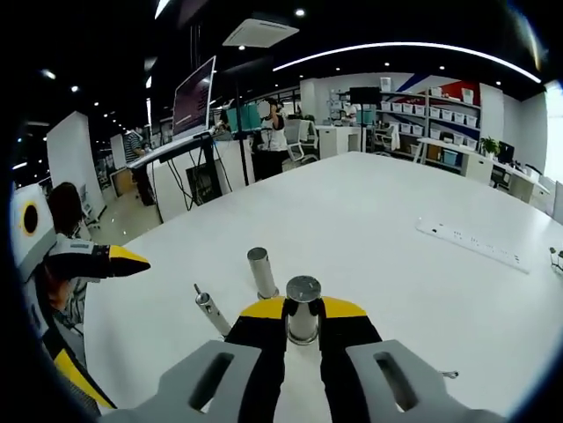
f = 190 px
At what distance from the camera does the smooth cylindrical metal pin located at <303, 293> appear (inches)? 4.1 in
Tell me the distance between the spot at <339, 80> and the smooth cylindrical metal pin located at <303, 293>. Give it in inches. 243.5 in
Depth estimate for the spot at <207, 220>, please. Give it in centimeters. 36.4 cm
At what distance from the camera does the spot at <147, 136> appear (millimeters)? 3180 mm
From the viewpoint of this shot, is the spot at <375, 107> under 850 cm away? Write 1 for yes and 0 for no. 1
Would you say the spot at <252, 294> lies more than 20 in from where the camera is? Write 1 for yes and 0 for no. 0
